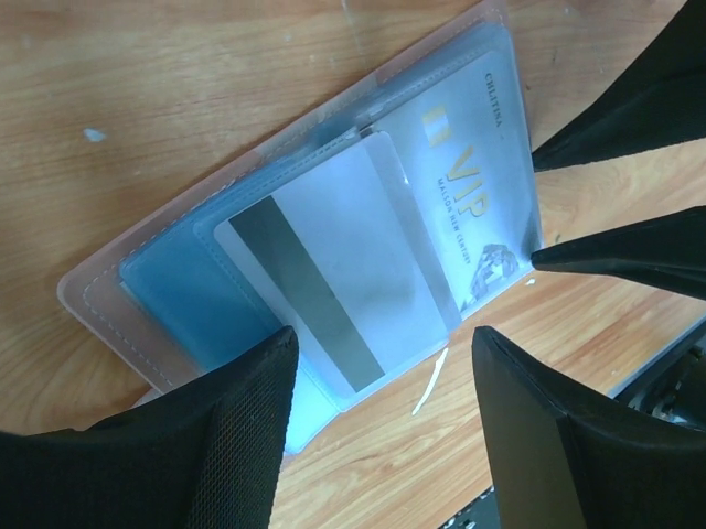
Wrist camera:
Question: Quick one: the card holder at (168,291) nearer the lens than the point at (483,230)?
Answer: Yes

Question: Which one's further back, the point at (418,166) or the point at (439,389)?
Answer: The point at (439,389)

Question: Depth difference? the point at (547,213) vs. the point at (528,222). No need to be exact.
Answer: Approximately 42 mm

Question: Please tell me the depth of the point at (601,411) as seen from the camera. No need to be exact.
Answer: Approximately 76 mm

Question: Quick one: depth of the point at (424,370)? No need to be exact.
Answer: Approximately 206 mm

